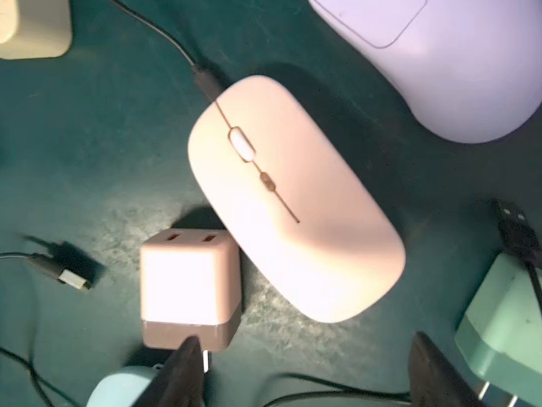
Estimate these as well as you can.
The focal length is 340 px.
If a visual-servo error is the flat pink mouse at (296, 199)'s pixel position minus the loose pink charger at (190, 292)'s, does the x part of that error point left or right? Right
Is it accurate to tell a viewer of this photo that the loose pink charger at (190, 292) sits on the right side of the flat pink mouse at (296, 199)? No
Scanning the photo from top to bottom, do you reach the flat pink mouse at (296, 199) after the loose pink charger at (190, 292)? No
